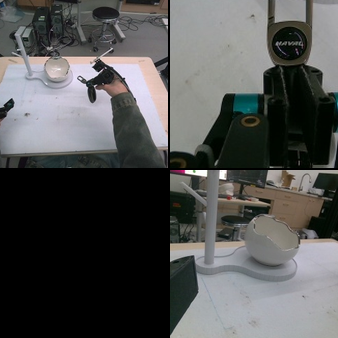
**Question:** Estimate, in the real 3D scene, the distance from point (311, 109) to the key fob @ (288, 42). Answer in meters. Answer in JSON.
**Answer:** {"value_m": 0.052}

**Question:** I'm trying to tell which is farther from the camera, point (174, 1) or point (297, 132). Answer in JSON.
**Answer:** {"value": "point (174, 1)"}

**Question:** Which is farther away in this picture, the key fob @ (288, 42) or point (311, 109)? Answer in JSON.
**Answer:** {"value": "key fob @ (288, 42)"}

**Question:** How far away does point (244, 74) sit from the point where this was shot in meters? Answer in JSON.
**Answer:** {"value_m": 0.271}

